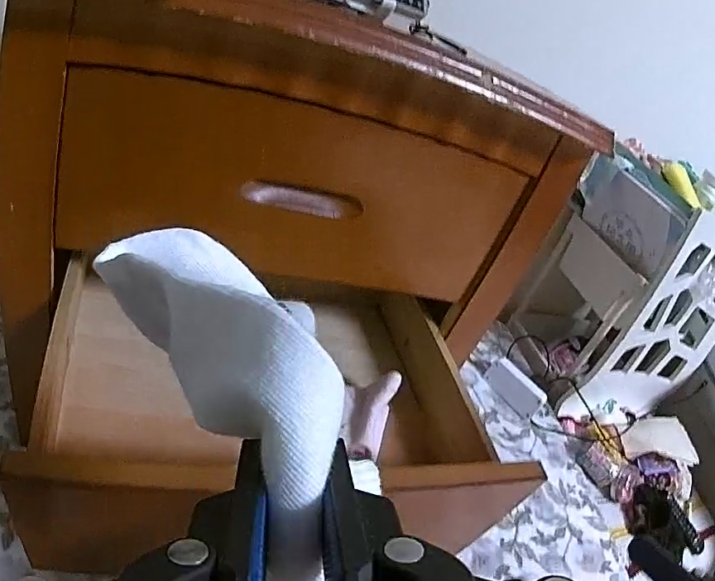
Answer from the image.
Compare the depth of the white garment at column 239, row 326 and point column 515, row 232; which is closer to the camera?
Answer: the white garment at column 239, row 326
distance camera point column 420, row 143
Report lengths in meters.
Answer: about 0.380 m
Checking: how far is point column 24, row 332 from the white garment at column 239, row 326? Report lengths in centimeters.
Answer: about 36.9 cm
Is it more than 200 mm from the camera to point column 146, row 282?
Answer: no
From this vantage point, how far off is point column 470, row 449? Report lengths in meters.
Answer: about 0.429 m
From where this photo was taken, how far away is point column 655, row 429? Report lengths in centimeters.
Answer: about 89.2 cm
